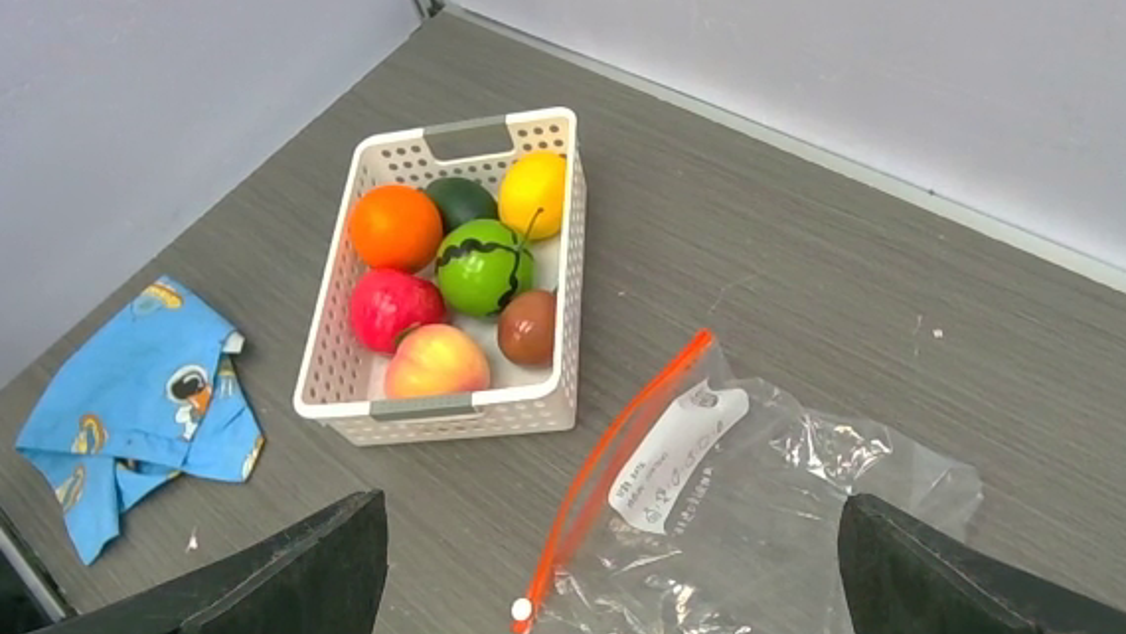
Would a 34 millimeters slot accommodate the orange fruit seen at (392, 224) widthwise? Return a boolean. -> False
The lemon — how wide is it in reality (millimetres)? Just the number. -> 58
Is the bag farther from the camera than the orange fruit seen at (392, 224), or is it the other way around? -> orange fruit
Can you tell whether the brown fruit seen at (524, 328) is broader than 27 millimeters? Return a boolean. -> True
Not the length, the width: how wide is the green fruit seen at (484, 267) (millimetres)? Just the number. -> 78
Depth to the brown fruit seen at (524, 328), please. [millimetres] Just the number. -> 615
